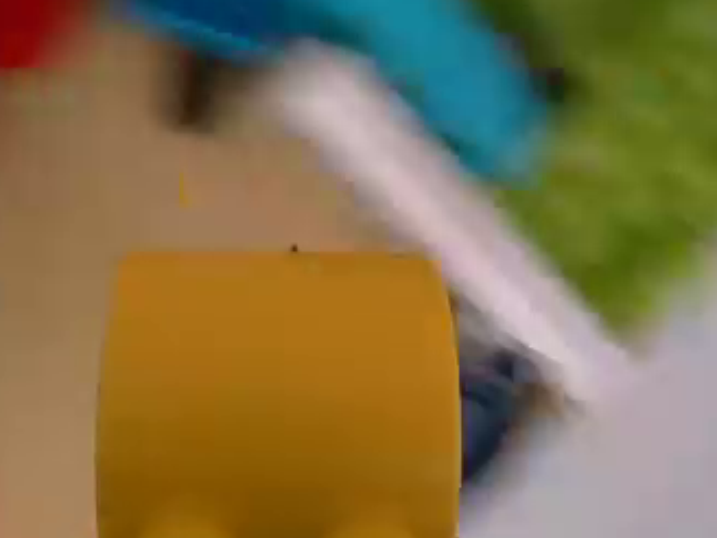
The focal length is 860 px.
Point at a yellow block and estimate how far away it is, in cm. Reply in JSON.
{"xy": [280, 388], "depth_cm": 7.6}
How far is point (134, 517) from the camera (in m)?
0.077
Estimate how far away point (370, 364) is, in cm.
7.7
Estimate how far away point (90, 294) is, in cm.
20.1
